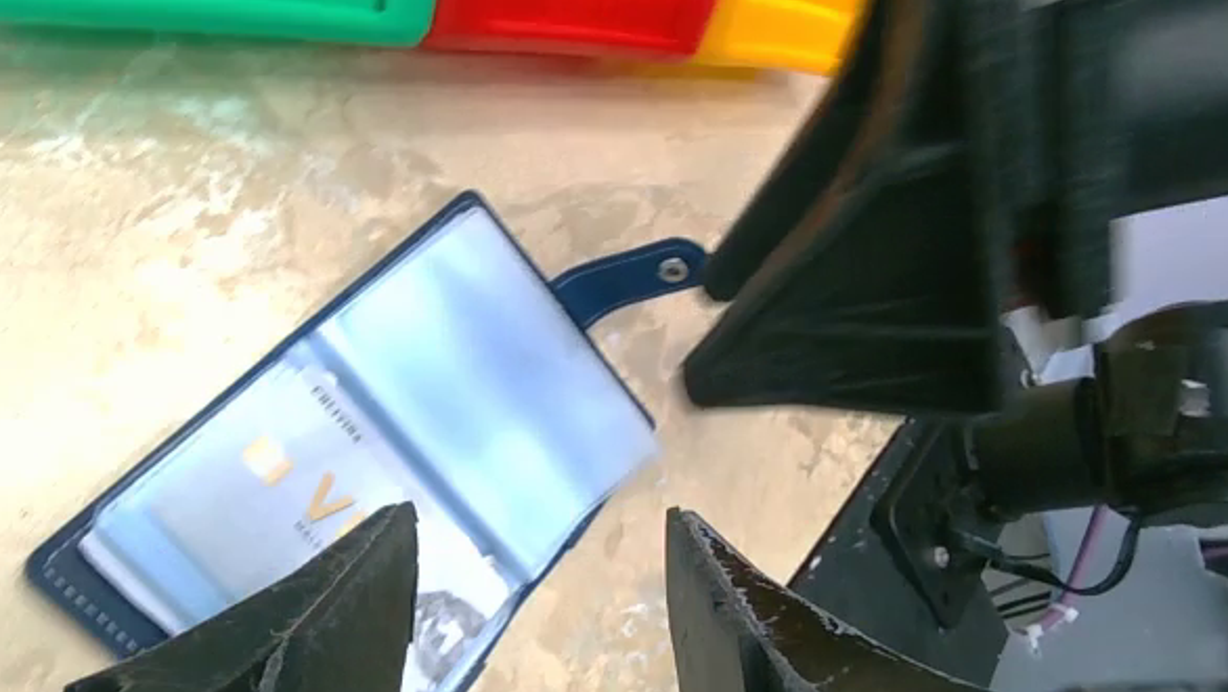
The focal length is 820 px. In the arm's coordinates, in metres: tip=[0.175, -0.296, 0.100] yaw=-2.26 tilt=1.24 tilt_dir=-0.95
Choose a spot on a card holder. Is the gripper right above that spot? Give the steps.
Card holder: pixel (600, 286)
Going straight down, the gripper lands at: (345, 567)
Offset right in the image ≈ 0.073 m
Offset up in the image ≈ 0.097 m
Image right, in the arm's axes = (cos(yaw), sin(yaw)) = (cos(-2.26), sin(-2.26)) = (-0.636, -0.772)
Image up, in the arm's axes = (-sin(yaw), cos(yaw)) = (0.772, -0.636)
Move = offset right × image right + offset up × image up = 0.073 × (-0.636, -0.772) + 0.097 × (0.772, -0.636) = (0.028, -0.118) m
Goal = tip + move = (0.175, -0.296) + (0.028, -0.118) = (0.203, -0.414) m
Distance to move = √(0.028² + (-0.118)²) = 0.121 m
Lined up (within 0.02 m)? 0.121 ≥ 0.02, so no
